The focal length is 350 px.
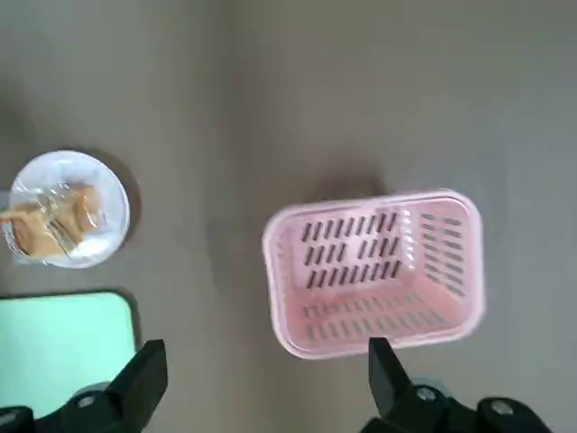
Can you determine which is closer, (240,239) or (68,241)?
(68,241)

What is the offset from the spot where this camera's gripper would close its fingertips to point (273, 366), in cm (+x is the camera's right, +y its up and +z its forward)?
(-1.9, -20.7, 45.7)

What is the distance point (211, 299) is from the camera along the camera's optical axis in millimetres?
596

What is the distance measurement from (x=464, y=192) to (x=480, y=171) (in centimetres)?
4.4

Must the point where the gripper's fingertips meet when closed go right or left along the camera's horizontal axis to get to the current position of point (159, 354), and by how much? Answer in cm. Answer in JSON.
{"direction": "left", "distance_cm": 4.1}

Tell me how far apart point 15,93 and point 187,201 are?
0.313 meters

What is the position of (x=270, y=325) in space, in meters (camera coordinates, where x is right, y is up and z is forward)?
(-0.032, -0.186, 0.606)

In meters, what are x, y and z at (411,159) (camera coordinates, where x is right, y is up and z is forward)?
(0.203, 0.098, 0.579)

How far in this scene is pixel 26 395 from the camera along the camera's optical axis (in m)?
0.600

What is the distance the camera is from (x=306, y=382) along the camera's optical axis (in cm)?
61.8

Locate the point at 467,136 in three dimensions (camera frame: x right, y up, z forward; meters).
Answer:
(0.296, 0.136, 0.577)

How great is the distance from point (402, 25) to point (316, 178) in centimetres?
27.8

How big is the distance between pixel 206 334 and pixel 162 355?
496 millimetres

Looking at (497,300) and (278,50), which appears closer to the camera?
(278,50)

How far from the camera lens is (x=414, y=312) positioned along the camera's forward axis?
1.698 feet

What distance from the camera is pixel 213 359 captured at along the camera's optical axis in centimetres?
60.8

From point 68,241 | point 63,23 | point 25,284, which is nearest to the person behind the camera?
point 68,241

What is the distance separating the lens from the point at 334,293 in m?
0.598

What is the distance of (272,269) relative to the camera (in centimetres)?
43.6

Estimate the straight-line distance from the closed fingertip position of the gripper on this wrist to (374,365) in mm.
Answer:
49

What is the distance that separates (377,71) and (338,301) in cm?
38.1

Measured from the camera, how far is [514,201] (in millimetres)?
592

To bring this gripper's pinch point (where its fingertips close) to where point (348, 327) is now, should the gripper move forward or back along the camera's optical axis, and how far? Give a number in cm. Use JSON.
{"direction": "forward", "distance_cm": 34.4}

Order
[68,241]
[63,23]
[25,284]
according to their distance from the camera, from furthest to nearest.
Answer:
[25,284]
[63,23]
[68,241]

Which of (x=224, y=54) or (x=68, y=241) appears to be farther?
(x=224, y=54)

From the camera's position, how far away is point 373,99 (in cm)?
56.5

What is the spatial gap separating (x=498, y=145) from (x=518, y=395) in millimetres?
454
